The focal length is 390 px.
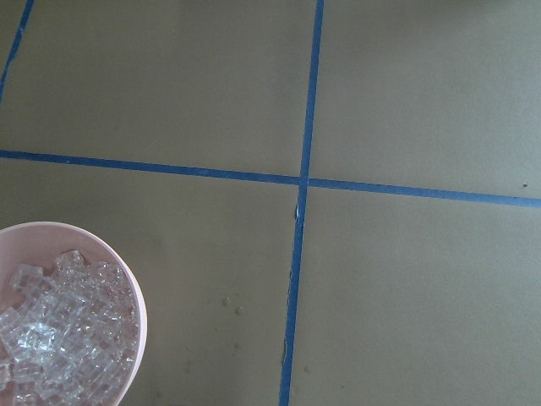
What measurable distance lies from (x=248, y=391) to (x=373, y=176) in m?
0.278

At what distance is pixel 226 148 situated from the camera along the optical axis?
0.482 metres

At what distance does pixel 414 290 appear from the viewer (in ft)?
1.426

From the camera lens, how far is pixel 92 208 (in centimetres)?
46.5

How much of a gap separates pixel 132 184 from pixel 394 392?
1.227 feet

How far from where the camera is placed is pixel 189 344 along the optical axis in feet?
1.389

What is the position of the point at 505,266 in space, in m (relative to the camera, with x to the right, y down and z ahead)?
(0.264, 0.073, 0.440)

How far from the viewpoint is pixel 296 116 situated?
1.612ft

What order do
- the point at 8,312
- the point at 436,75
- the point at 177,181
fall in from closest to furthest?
the point at 8,312, the point at 177,181, the point at 436,75

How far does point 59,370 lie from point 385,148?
422 millimetres

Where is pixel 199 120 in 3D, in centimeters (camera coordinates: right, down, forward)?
(-9.1, -10.2, 49.2)

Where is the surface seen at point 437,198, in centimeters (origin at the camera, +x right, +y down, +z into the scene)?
(19.6, -0.4, 46.2)

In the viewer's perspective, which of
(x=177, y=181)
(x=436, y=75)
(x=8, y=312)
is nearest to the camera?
(x=8, y=312)

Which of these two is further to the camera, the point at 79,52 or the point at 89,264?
the point at 79,52

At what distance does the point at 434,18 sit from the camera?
52.6cm

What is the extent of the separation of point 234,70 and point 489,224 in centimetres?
36.4

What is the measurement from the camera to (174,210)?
0.463 metres

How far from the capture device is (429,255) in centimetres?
44.5

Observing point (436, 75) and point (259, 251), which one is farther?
point (436, 75)

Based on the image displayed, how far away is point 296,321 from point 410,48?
1.239 ft

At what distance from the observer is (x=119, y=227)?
0.458m

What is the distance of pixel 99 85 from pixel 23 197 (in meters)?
0.168

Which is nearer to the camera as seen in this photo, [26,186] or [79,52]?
[26,186]
